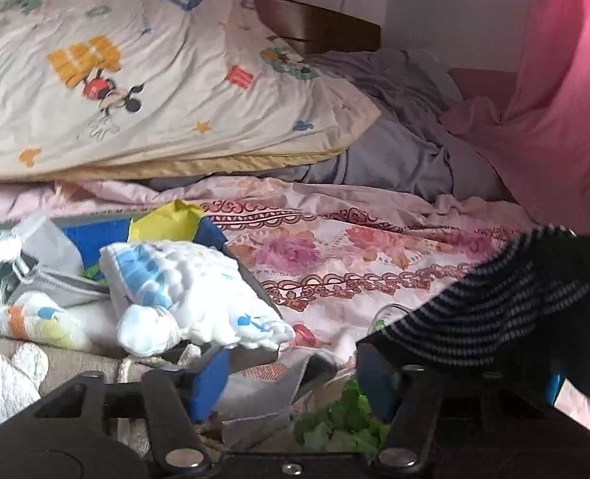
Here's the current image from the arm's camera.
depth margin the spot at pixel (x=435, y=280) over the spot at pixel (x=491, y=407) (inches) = 13.4
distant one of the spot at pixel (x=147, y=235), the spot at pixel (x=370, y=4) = spot at pixel (x=370, y=4)
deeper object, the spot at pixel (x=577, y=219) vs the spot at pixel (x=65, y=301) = spot at pixel (x=577, y=219)
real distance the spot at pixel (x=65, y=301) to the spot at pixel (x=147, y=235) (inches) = 9.3
